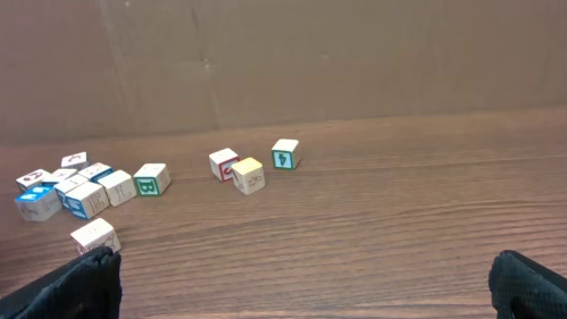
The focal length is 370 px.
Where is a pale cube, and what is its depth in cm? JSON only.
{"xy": [117, 183], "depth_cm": 44.9}
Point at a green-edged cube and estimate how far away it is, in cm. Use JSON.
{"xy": [286, 149], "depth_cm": 49.0}
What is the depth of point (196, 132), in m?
0.643
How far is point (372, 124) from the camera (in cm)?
61.4
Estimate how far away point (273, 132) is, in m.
0.617
